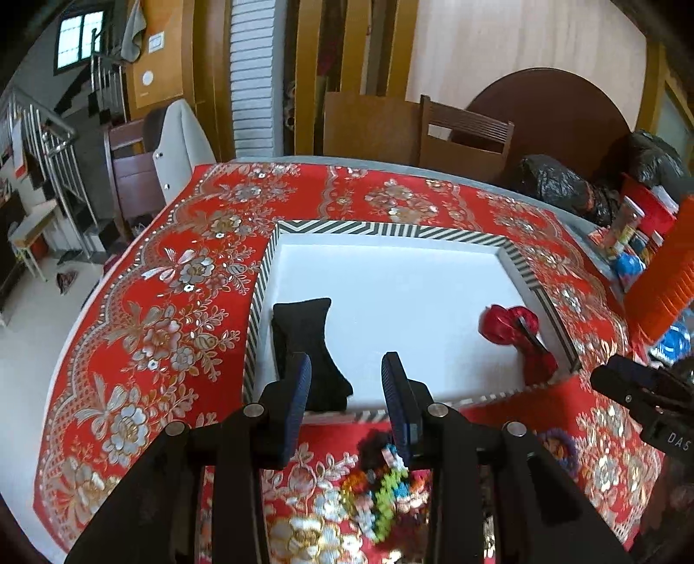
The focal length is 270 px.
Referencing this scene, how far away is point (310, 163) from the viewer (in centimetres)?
54.5

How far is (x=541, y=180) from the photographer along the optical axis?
2.154ft

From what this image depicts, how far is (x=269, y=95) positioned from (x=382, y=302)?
1.008m

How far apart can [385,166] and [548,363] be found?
0.524 metres

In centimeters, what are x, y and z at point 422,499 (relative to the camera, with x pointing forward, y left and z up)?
(15.2, -5.7, -15.8)

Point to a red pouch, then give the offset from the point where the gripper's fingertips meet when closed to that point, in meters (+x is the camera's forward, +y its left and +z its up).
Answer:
(515,334), offset (0.117, -0.184, -0.012)

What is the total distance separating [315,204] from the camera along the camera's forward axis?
41.5 centimetres

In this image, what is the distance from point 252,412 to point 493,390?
0.228 meters

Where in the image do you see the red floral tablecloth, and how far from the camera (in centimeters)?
(152, 303), 25.3 centimeters

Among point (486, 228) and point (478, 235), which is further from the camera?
point (486, 228)

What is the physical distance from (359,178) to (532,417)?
0.486 meters

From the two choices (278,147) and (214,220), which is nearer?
(214,220)

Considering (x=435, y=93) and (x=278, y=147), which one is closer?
(x=435, y=93)

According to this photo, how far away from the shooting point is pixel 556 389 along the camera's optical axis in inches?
8.51

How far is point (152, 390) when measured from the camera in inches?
7.37

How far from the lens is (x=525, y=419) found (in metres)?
0.196

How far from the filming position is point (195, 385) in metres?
0.200

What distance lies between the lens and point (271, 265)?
28.2cm

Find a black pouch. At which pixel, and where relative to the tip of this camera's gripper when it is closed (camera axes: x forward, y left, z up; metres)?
(306, 342), offset (0.072, 0.032, -0.005)

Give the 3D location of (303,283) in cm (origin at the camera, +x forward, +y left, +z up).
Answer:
(28.9, 4.8, 0.8)
